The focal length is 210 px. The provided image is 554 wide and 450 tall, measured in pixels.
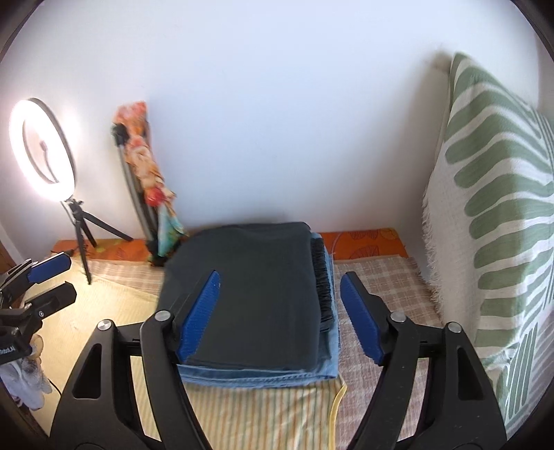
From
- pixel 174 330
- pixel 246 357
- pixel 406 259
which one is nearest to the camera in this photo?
pixel 174 330

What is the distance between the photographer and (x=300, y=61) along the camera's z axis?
10.18 inches

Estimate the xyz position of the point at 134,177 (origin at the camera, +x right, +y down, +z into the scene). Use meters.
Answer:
(-0.246, -0.071, 0.301)

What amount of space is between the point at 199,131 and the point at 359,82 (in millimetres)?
275

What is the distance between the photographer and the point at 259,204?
0.42 metres

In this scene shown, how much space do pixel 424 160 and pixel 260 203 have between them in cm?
35.3

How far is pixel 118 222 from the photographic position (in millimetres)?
435

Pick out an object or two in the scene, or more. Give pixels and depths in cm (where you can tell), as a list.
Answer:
- tripod (43, 156)
- dark folded pants (249, 294): 26.4 cm
- checked cloth (377, 277): 36.9 cm
- elastic waistband (320, 280): 27.3 cm
- green-patterned cushion (495, 225)

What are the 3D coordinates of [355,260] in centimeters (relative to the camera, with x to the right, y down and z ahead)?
(14.9, 8.1, 40.6)

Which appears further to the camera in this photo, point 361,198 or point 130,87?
point 361,198

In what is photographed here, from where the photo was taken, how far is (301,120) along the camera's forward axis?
32.1 cm

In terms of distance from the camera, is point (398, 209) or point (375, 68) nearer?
point (375, 68)

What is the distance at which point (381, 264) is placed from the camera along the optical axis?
39.1 cm

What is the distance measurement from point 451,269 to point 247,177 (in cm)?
40.1

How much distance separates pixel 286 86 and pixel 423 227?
0.35 meters

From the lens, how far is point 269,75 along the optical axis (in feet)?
0.89

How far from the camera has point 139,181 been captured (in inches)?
12.08

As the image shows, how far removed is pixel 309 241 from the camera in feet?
1.01
